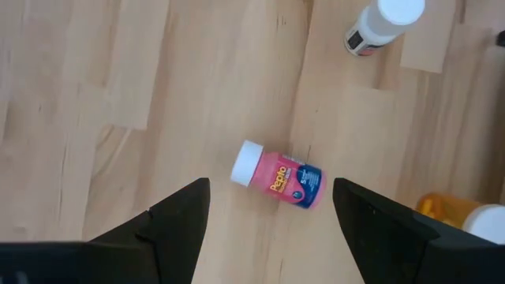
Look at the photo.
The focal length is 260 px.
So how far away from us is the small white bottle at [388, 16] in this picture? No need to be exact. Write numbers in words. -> Seven inches
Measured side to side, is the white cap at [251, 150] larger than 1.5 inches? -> No
